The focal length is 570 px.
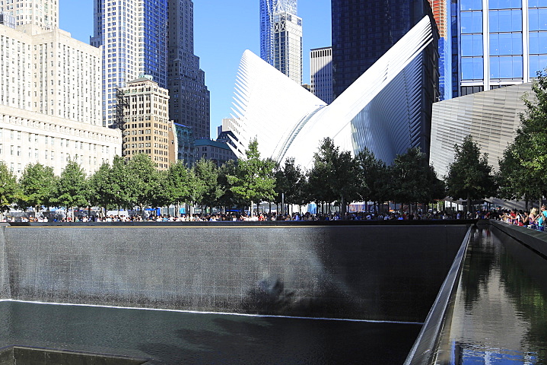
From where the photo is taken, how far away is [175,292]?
23.4m

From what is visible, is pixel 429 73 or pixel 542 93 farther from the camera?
pixel 429 73

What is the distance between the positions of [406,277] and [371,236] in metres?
1.91

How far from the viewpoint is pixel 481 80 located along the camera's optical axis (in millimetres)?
67920

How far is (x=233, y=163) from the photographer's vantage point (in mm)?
62126

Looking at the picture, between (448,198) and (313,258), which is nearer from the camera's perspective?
(313,258)

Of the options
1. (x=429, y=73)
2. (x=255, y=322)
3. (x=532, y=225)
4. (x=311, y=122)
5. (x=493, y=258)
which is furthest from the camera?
(x=429, y=73)

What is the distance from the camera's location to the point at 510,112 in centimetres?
4711

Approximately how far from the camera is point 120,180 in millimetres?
63121

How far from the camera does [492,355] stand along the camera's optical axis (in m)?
3.63

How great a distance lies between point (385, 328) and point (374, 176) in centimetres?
3554

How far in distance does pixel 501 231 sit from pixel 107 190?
46659 millimetres

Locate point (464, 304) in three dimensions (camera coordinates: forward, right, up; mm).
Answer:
(5810, 1925, -1233)

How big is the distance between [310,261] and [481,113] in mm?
34045

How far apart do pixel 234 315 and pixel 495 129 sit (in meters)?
35.5

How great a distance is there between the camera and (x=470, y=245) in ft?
55.5

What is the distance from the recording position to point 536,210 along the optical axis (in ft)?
95.5

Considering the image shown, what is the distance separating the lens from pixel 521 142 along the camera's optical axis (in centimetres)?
3516

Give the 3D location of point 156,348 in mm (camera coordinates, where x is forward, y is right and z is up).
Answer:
(17219, -3576, -5075)

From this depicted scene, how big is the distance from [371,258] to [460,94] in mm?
56580

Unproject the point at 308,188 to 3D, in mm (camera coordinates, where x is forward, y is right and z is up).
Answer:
(53099, 3216, -612)

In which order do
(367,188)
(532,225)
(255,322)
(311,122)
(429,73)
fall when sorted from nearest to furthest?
1. (255,322)
2. (532,225)
3. (367,188)
4. (311,122)
5. (429,73)
